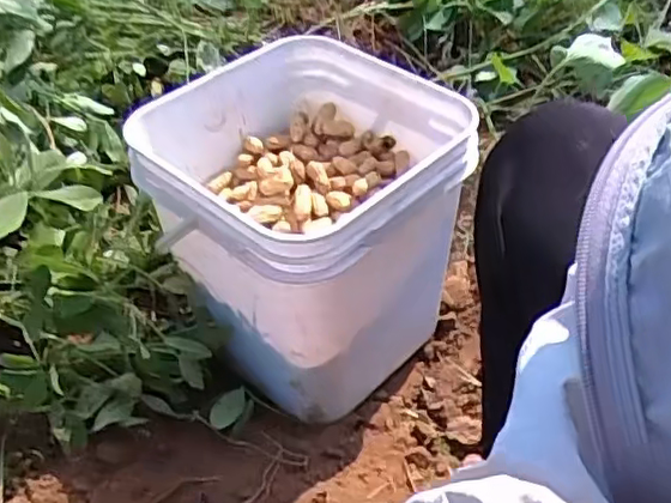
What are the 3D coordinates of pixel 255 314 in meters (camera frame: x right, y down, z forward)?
(-0.069, 0.055, 0.641)

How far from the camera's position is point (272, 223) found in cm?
70.3

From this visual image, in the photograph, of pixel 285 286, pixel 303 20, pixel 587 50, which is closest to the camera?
pixel 285 286

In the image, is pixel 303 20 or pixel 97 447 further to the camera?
pixel 303 20

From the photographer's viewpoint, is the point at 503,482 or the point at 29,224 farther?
the point at 29,224

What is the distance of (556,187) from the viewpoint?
483 mm

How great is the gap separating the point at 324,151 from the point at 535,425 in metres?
0.526

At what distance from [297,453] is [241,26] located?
0.661 m

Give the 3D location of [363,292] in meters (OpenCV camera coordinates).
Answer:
(0.024, 0.035, 0.626)

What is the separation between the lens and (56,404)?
67.1cm

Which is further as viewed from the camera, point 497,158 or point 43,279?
point 43,279

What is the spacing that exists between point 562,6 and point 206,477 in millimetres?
853

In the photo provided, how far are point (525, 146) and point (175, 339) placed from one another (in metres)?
0.346

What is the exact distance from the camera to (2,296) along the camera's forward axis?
0.694 metres

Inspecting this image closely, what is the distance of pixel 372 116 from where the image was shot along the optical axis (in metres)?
0.746

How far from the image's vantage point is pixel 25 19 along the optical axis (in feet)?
2.079

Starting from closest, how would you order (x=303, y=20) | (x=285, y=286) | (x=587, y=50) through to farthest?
(x=285, y=286) < (x=587, y=50) < (x=303, y=20)

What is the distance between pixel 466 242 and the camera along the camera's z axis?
86.4 centimetres

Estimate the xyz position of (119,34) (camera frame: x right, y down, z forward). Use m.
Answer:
(-0.298, -0.300, 1.027)

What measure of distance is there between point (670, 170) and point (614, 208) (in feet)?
0.081

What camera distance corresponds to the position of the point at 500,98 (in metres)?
0.940

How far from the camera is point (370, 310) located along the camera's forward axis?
66.8 centimetres

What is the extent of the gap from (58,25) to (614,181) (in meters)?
0.823
